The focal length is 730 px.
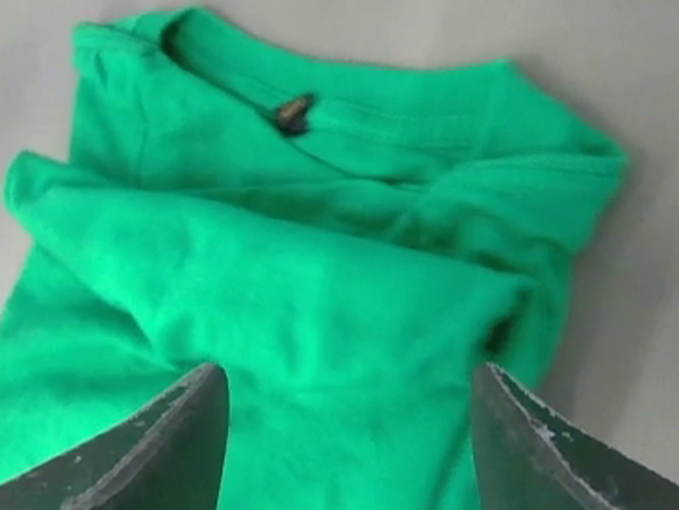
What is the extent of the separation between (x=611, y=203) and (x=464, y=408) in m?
0.07

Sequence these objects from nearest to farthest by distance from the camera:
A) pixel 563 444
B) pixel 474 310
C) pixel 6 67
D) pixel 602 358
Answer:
pixel 563 444 → pixel 474 310 → pixel 602 358 → pixel 6 67

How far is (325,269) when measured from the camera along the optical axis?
0.20m

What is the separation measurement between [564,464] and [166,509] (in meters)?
0.05

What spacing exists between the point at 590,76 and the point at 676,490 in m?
0.15

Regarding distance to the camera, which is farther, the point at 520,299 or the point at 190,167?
the point at 190,167

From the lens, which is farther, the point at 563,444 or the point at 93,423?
the point at 93,423

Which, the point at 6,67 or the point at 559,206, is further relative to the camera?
the point at 6,67

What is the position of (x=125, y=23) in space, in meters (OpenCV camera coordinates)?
(-0.085, -0.092, 0.295)

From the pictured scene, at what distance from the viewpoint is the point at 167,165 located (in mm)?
278

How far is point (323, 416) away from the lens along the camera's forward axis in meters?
0.22

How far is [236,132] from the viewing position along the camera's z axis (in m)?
0.27

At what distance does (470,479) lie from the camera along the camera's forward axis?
192mm

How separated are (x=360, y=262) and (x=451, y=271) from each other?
0.087 feet

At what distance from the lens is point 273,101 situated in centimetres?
26.3

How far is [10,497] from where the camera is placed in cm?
8.1

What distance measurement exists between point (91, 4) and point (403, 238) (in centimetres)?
19.7

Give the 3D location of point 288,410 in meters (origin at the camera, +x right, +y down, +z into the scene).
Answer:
(-0.016, 0.049, 0.229)

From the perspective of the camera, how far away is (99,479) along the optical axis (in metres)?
0.09

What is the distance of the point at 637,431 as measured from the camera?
200 mm

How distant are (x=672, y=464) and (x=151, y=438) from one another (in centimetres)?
15.4

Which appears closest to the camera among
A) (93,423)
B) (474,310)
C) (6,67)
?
(474,310)

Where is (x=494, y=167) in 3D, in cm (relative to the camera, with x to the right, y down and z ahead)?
(4.3, -2.4, 20.0)
